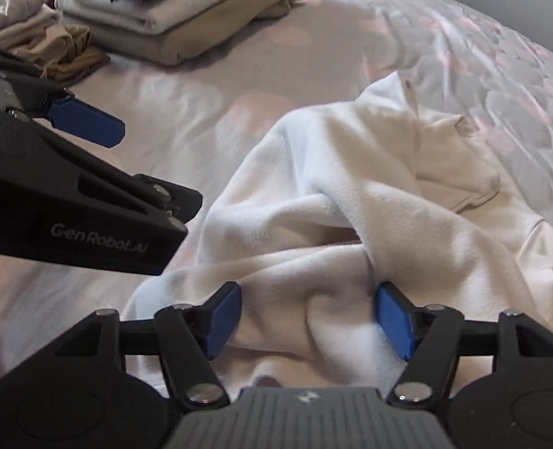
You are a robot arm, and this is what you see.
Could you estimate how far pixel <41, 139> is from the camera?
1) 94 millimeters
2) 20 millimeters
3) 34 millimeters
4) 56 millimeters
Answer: 1)
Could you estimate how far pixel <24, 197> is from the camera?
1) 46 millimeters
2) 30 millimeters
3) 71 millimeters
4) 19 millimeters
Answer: 3)
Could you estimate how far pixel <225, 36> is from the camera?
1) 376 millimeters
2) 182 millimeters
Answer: 1)
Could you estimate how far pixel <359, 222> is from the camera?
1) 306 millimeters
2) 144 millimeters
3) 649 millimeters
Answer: 2)
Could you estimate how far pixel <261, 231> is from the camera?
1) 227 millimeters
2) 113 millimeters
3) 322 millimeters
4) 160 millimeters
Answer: 4)
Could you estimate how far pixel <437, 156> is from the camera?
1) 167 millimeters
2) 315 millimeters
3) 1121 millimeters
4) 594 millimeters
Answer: 2)
